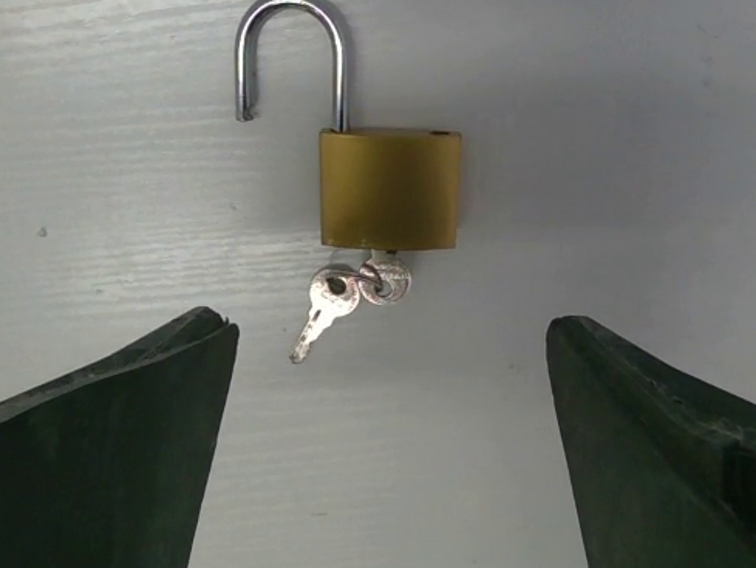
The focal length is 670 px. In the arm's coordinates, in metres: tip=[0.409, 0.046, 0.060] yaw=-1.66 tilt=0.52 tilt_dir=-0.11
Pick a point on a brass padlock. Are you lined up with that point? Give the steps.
Brass padlock: pixel (391, 169)
Spot straight below the gripper: (387, 257)
Offset right in the picture ≈ 0.001 m
Offset up in the picture ≈ 0.025 m
Picture right, in the arm's axes = (cos(yaw), sin(yaw)) = (cos(-1.66), sin(-1.66)) = (-0.089, -0.996)
Picture up, in the arm's axes = (-sin(yaw), cos(yaw)) = (0.996, -0.089)
Move = offset right * picture right + offset up * picture up = 0.001 * (-0.089, -0.996) + 0.025 * (0.996, -0.089) = (0.025, -0.003) m
Target = tip + move = (0.409, 0.046) + (0.025, -0.003) = (0.434, 0.043) m
Length of the move = sqrt(0.025^2 + (-0.003)^2) = 0.025 m
Lined up (within 0.02 m)? 0.025 >= 0.02, so no
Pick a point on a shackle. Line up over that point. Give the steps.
Shackle: pixel (305, 2)
Spot straight below the gripper: (387, 257)
Offset right in the picture ≈ -0.022 m
Offset up in the picture ≈ 0.067 m
Picture right, in the arm's axes = (cos(yaw), sin(yaw)) = (cos(-1.66), sin(-1.66)) = (-0.089, -0.996)
Picture up, in the arm's axes = (-sin(yaw), cos(yaw)) = (0.996, -0.089)
Move = offset right * picture right + offset up * picture up = -0.022 * (-0.089, -0.996) + 0.067 * (0.996, -0.089) = (0.069, 0.016) m
Target = tip + move = (0.409, 0.046) + (0.069, 0.016) = (0.478, 0.062) m
Length of the move = sqrt(0.069^2 + 0.016^2) = 0.071 m
Lined up to begin with (within 0.02 m)? 0.071 >= 0.02, so no
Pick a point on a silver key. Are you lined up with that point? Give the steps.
Silver key: pixel (333, 290)
Spot straight below the gripper: (387, 257)
Offset right in the picture ≈ -0.017 m
Offset up in the picture ≈ -0.015 m
Picture right, in the arm's axes = (cos(yaw), sin(yaw)) = (cos(-1.66), sin(-1.66)) = (-0.089, -0.996)
Picture up, in the arm's axes = (-sin(yaw), cos(yaw)) = (0.996, -0.089)
Move = offset right * picture right + offset up * picture up = -0.017 * (-0.089, -0.996) + (-0.015) * (0.996, -0.089) = (-0.013, 0.018) m
Target = tip + move = (0.409, 0.046) + (-0.013, 0.018) = (0.396, 0.064) m
Length of the move = sqrt((-0.013)^2 + 0.018^2) = 0.022 m
Lined up (within 0.02 m)? 0.022 >= 0.02, so no
